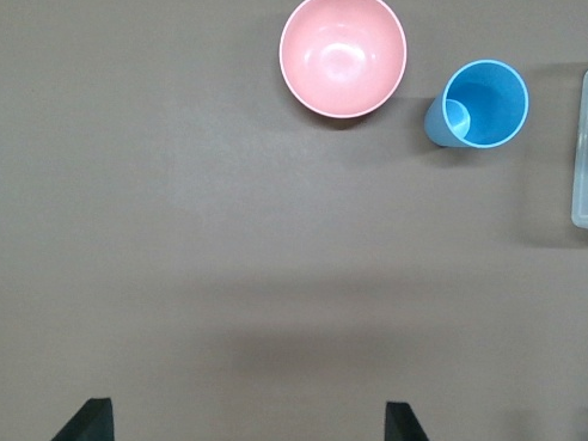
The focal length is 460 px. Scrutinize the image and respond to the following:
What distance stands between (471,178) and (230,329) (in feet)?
1.13

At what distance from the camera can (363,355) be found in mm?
564

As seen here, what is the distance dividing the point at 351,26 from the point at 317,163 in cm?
15.5

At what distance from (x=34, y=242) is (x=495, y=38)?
0.60 m

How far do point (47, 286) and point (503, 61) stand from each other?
0.61 meters

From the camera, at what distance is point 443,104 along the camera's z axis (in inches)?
17.85

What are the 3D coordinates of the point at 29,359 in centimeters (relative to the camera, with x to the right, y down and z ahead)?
(-33.0, 17.3, 55.7)

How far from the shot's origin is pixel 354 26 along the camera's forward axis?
0.52 metres

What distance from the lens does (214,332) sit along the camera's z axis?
0.56 m

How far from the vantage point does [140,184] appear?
552 mm

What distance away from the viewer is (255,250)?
55.7 cm

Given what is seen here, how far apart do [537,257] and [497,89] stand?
0.22 meters

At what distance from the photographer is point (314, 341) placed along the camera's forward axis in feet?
1.84

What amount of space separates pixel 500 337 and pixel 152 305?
1.408 feet

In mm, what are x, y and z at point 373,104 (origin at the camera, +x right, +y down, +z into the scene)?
(85, -124, 505)

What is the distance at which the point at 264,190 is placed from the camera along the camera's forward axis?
1.821ft

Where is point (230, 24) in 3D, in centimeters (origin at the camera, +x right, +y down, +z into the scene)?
(-7.5, -22.8, 54.8)

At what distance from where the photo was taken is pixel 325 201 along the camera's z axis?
0.56 m
